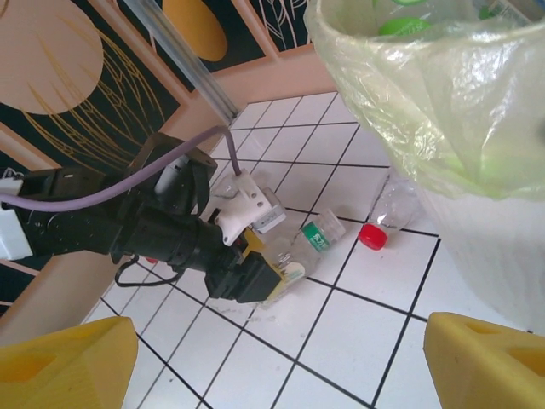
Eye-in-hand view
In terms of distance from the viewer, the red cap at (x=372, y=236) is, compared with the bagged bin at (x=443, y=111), farther.
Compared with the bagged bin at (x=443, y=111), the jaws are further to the left in the image.
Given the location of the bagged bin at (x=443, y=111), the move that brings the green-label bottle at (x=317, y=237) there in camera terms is 0.1 cm to the right, 7.3 cm up and 32.6 cm back.
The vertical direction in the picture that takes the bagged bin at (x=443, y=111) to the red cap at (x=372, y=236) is down.
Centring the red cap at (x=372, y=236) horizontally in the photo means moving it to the left.
